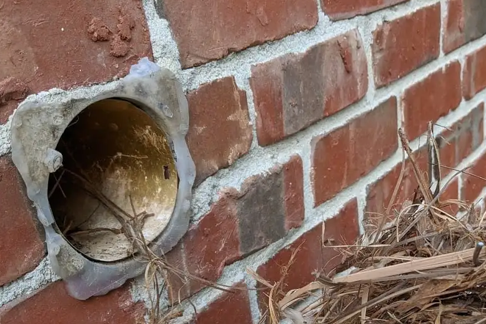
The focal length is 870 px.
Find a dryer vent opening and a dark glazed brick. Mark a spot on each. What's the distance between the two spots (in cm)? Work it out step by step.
Dryer vent opening: pixel (113, 180), depth ~ 55.7 cm
Dark glazed brick: pixel (308, 86), depth ~ 67.4 cm
Gap in the image plane ~ 15.0 cm
Depth gap = 67.4 - 55.7 = 11.7 cm
Straight-line distance = sqrt(gap in the image plane**2 + depth gap**2) = sqrt(15.0**2 + 11.7**2) = 19.0 cm
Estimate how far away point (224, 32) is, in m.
0.585
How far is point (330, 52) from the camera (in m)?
0.693
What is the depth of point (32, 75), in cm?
47.5
